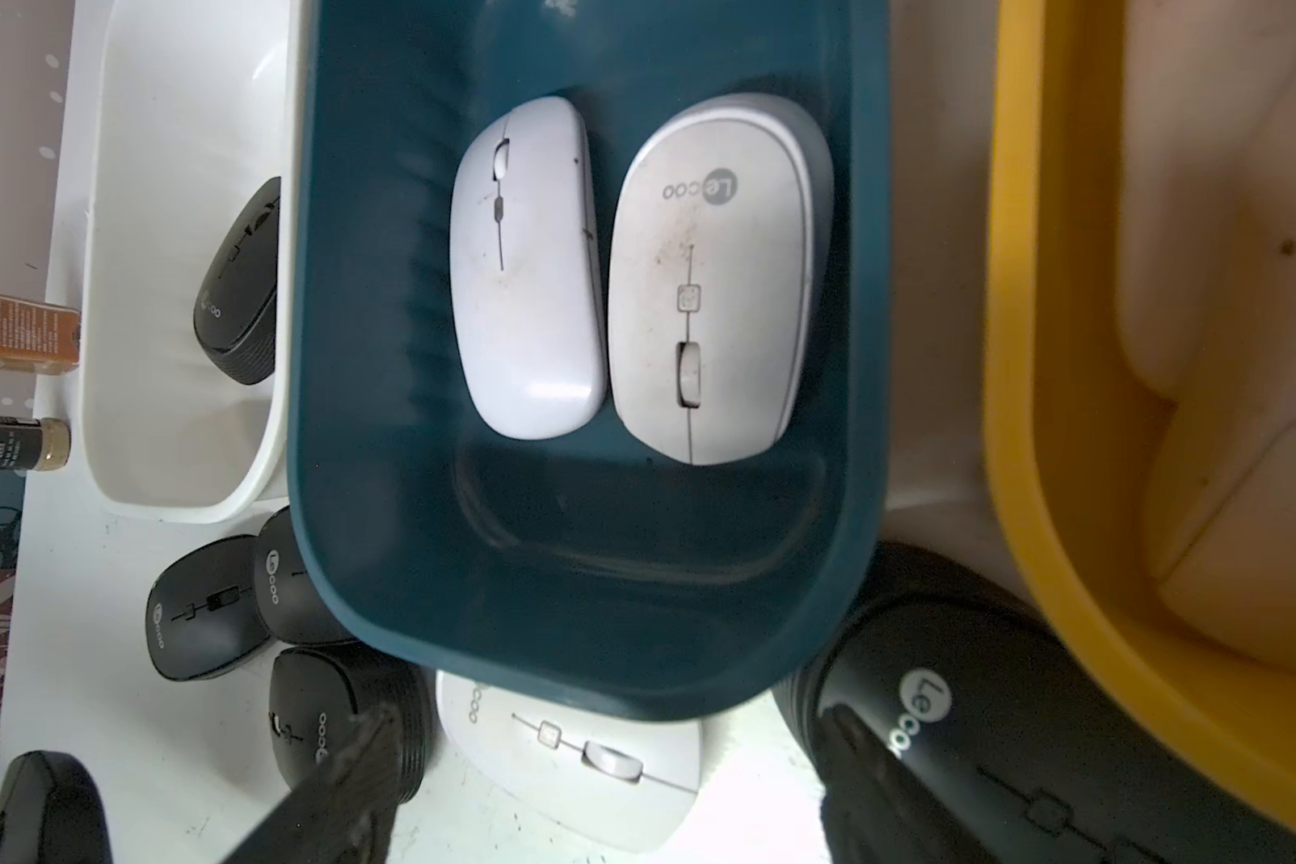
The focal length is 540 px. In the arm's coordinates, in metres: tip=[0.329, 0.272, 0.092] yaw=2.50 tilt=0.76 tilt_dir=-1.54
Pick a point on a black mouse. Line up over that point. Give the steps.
Black mouse: at (1015, 743)
Spot straight below the gripper: (641, 712)
Offset right in the picture ≈ 0.062 m
Offset up in the picture ≈ -0.006 m
Picture right, in the arm's axes = (cos(yaw), sin(yaw)) = (cos(2.50), sin(2.50)) = (-0.801, 0.598)
Picture up, in the arm's axes = (-sin(yaw), cos(yaw)) = (-0.598, -0.801)
Move = offset right × picture right + offset up × picture up = 0.062 × (-0.801, 0.598) + (-0.006) × (-0.598, -0.801) = (-0.046, 0.042) m
Target = tip + move = (0.329, 0.272) + (-0.046, 0.042) = (0.283, 0.314) m
Distance to move = √((-0.046)² + 0.042²) = 0.062 m
Lined up before moving (within 0.02 m)? 0.062 ≥ 0.02, so no
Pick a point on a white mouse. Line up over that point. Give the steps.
White mouse: at (576, 760)
Spot straight below the gripper: (641, 712)
Offset right in the picture ≈ -0.043 m
Offset up in the picture ≈ -0.033 m
Picture right, in the arm's axes = (cos(yaw), sin(yaw)) = (cos(2.50), sin(2.50)) = (-0.801, 0.598)
Picture up, in the arm's axes = (-sin(yaw), cos(yaw)) = (-0.598, -0.801)
Move = offset right × picture right + offset up × picture up = -0.043 × (-0.801, 0.598) + (-0.033) × (-0.598, -0.801) = (0.054, 0.001) m
Target = tip + move = (0.329, 0.272) + (0.054, 0.001) = (0.383, 0.273) m
Distance to move = √(0.054² + 0.001²) = 0.054 m
Lined up before moving (within 0.02 m)? 0.054 ≥ 0.02, so no
